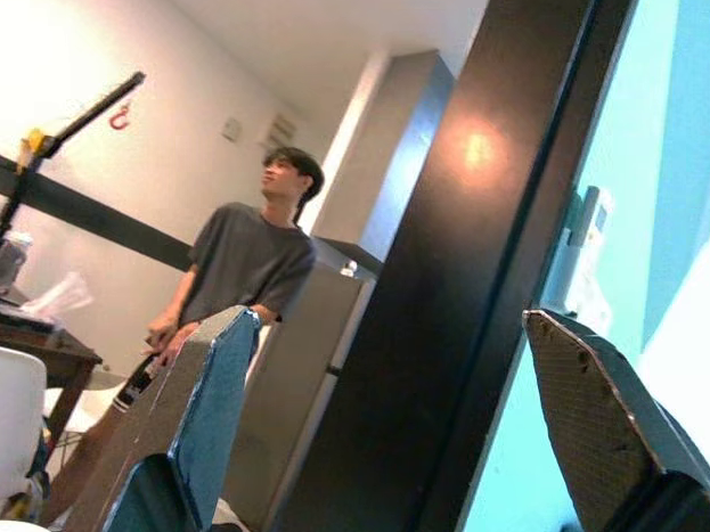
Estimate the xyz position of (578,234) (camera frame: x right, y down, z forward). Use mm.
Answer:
(265, -38, 546)

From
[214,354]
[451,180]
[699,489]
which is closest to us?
[699,489]

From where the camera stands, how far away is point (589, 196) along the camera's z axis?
559 millimetres

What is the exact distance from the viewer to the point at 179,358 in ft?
0.274

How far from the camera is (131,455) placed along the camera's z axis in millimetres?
67

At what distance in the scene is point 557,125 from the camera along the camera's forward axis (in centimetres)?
57.3

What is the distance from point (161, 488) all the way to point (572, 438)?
72 mm

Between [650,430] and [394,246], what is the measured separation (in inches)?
22.50

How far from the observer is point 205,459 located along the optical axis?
78mm

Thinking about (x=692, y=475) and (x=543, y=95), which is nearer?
(x=692, y=475)

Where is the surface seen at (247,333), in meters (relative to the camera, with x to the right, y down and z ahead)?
(-0.024, 0.015, 0.104)

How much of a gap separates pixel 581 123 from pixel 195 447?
601 mm

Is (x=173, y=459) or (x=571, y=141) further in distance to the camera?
(x=571, y=141)

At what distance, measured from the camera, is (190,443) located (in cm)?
7.3

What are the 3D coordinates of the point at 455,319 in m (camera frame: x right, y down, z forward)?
(0.116, 0.062, 0.537)

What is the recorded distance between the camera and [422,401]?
0.517 metres

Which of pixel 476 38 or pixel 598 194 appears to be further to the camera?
pixel 476 38

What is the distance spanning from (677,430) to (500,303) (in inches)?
18.22

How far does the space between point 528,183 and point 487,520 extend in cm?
37.9

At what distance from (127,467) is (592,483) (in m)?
0.075

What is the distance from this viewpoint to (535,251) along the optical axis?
521 millimetres

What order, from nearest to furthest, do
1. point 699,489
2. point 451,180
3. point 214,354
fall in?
point 699,489 < point 214,354 < point 451,180

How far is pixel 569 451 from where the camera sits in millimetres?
88
